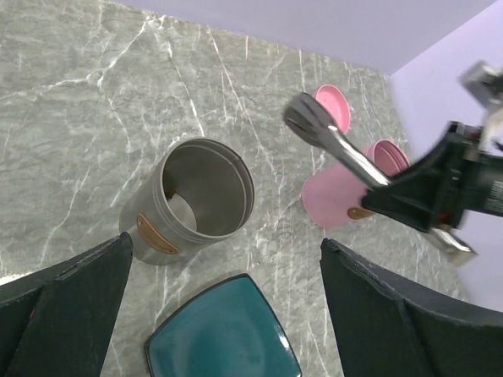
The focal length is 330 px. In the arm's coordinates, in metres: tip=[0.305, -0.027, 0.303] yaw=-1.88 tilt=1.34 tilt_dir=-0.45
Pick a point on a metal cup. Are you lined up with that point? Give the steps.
Metal cup: pixel (194, 200)
Where the gripper would land if lowered vertically: (104, 306)
Offset right in the picture ≈ 0.084 m
Offset up in the picture ≈ 0.138 m
Picture right, in the arm's axes = (cos(yaw), sin(yaw)) = (cos(-1.88), sin(-1.88)) = (-0.304, -0.953)
Picture up, in the arm's axes = (-sin(yaw), cos(yaw)) = (0.953, -0.304)
Move = offset right × picture right + offset up × picture up = 0.084 × (-0.304, -0.953) + 0.138 × (0.953, -0.304) = (0.106, -0.122) m
New position = tip + move = (0.305, -0.027) + (0.106, -0.122) = (0.411, -0.149) m
Distance to move = √(0.106² + (-0.122)²) = 0.162 m
Lined up (within 0.02 m)? 0.162 ≥ 0.02, so no
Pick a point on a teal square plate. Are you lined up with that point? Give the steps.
Teal square plate: pixel (221, 351)
Where the gripper would land if lowered vertically: (104, 306)
Offset right in the picture ≈ 0.147 m
Offset up in the picture ≈ -0.044 m
Picture right, in the arm's axes = (cos(yaw), sin(yaw)) = (cos(-1.88), sin(-1.88)) = (-0.304, -0.953)
Picture up, in the arm's axes = (-sin(yaw), cos(yaw)) = (0.953, -0.304)
Move = offset right × picture right + offset up × picture up = 0.147 × (-0.304, -0.953) + (-0.044) × (0.953, -0.304) = (-0.087, -0.127) m
New position = tip + move = (0.305, -0.027) + (-0.087, -0.127) = (0.218, -0.154) m
Distance to move = √((-0.087)² + (-0.127)²) = 0.154 m
Lined up (within 0.02 m)? 0.154 ≥ 0.02, so no
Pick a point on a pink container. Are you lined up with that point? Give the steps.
Pink container: pixel (332, 190)
Where the gripper would land if lowered vertically: (104, 306)
Offset right in the picture ≈ 0.313 m
Offset up in the picture ≈ 0.202 m
Picture right, in the arm's axes = (cos(yaw), sin(yaw)) = (cos(-1.88), sin(-1.88)) = (-0.304, -0.953)
Picture up, in the arm's axes = (-sin(yaw), cos(yaw)) = (0.953, -0.304)
Move = offset right × picture right + offset up × picture up = 0.313 × (-0.304, -0.953) + 0.202 × (0.953, -0.304) = (0.097, -0.360) m
New position = tip + move = (0.305, -0.027) + (0.097, -0.360) = (0.402, -0.387) m
Distance to move = √(0.097² + (-0.360)²) = 0.373 m
Lined up (within 0.02 m)? 0.373 ≥ 0.02, so no
